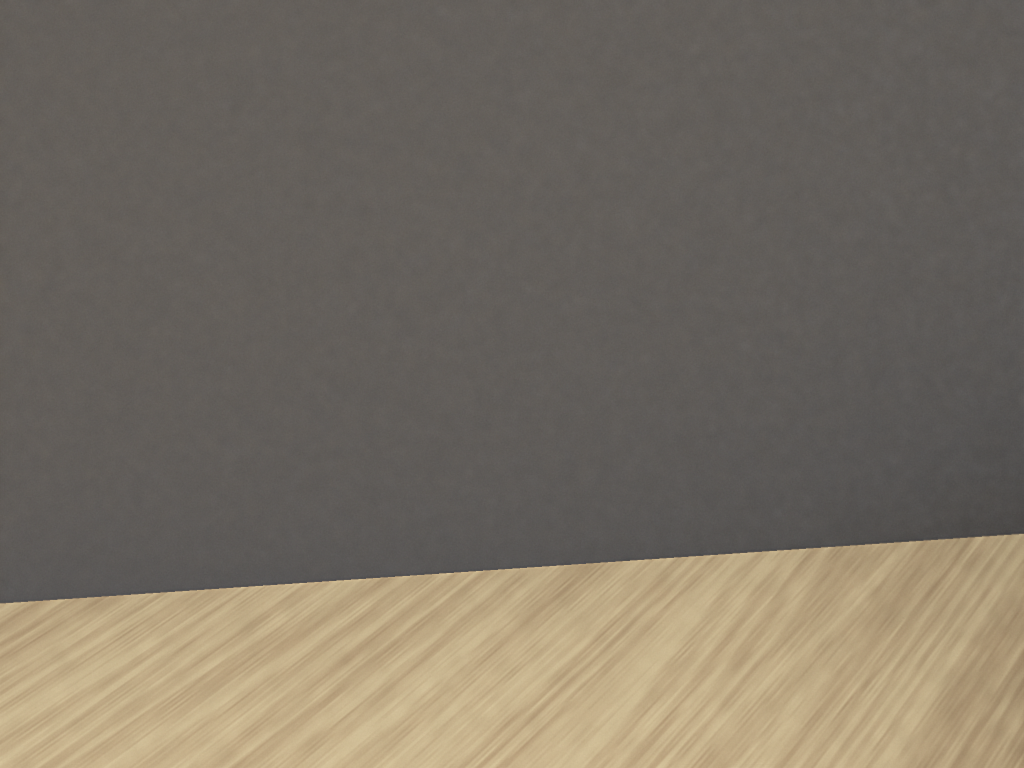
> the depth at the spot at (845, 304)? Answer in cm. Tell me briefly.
Looking through the camera, the spot at (845, 304) is about 15 cm away.
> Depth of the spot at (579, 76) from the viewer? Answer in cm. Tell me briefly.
From the lens, the spot at (579, 76) is about 12 cm away.
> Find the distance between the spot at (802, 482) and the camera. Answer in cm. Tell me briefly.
In camera coordinates, the spot at (802, 482) has a depth of 19 cm.
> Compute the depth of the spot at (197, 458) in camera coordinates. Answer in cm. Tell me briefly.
The spot at (197, 458) lies at roughly 17 cm from the camera.
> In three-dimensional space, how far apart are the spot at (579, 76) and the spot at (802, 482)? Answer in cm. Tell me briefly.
The real-world distance between the spot at (579, 76) and the spot at (802, 482) is approximately 11 cm.
